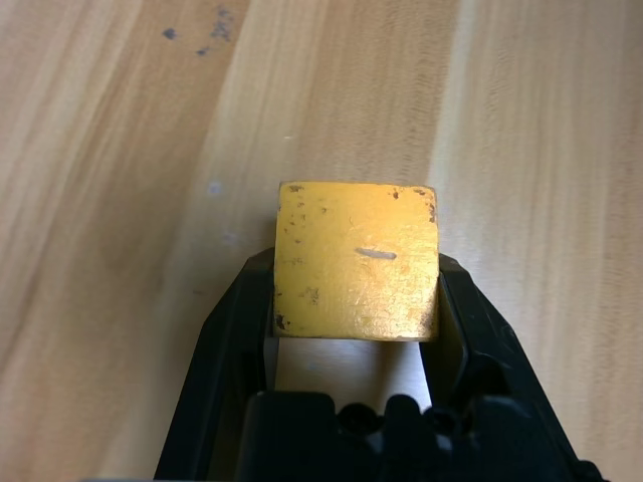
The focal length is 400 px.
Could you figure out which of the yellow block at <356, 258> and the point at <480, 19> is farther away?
The farther one is the point at <480, 19>.
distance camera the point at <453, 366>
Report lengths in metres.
Approximately 0.082 metres.
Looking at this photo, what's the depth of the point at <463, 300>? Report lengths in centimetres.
Depth: 8.8 centimetres.
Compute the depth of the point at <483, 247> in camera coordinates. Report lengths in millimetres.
Maybe 129 millimetres.
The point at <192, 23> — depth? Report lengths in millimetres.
About 140 millimetres from the camera.
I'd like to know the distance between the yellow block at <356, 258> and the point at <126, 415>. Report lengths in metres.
Looks like 0.079 metres.
